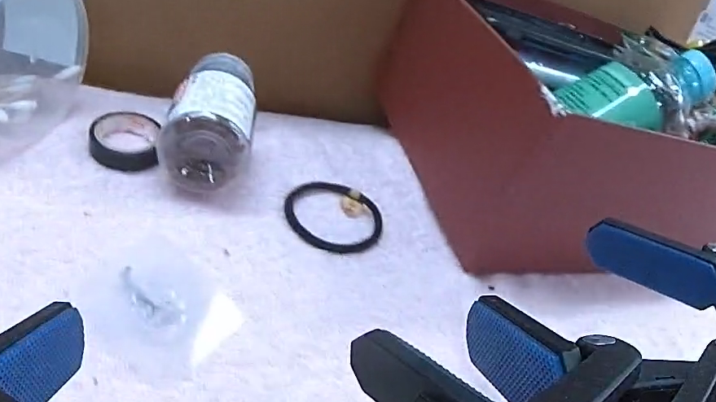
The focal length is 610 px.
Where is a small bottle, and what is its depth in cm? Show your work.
Pixel: (205, 142)
Endpoints: (169, 109), (251, 135)
Size in the image = √((251 − 169)² + (135 − 109)²) = 86 px
True size ≈ 4.2 cm
Depth = focal length × true size ÷ size in the image = 610 × 4.2 ÷ 86 = 29.8 cm
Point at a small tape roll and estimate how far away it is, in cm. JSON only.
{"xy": [120, 124], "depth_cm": 33.1}
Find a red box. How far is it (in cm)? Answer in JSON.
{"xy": [518, 178], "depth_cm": 27.3}
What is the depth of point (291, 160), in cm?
35.4
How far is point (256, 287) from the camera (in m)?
0.272
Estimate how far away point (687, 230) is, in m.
0.328
